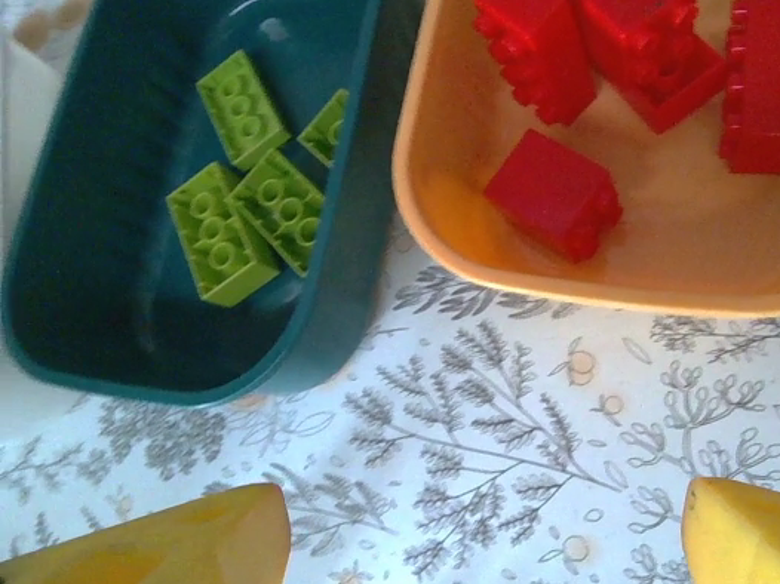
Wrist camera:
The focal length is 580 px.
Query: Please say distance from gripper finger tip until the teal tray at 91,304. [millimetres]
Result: about 267 mm
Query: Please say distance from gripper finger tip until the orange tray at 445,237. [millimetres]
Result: about 119 mm
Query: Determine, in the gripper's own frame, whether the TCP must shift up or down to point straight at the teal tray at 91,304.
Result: down
